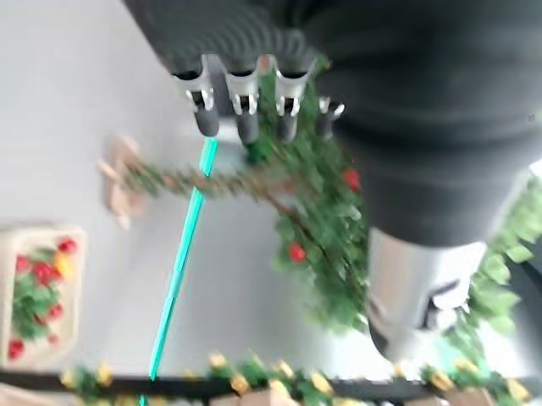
The depth of point [51, 138] is 23.0 inches.
Of the pair point [21, 120] and point [449, 267], the one farther out is point [21, 120].
Of point [398, 184] and point [42, 312], the one sitting further away is point [42, 312].
The distance from point [449, 267] to point [51, 138] is 30.4 inches.
Seen from the camera, point [118, 226] lies at a depth of 34.4 inches.
